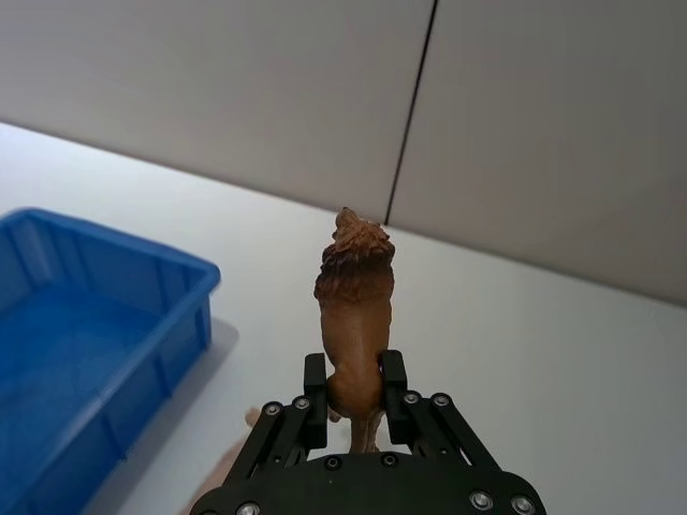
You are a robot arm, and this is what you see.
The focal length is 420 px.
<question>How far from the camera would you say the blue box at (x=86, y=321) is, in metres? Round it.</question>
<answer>Approximately 0.34 metres.</answer>
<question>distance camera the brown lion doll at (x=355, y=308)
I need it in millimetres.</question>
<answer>About 164 millimetres from the camera.</answer>
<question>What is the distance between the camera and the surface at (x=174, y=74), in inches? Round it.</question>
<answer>19 inches or so.</answer>
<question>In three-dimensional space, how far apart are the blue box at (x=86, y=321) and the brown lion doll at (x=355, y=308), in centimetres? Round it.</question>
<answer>Close to 27 centimetres.</answer>
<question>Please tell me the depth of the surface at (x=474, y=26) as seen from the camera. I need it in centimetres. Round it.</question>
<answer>It's 37 centimetres away.</answer>
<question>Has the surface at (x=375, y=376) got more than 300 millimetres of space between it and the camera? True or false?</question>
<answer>false</answer>
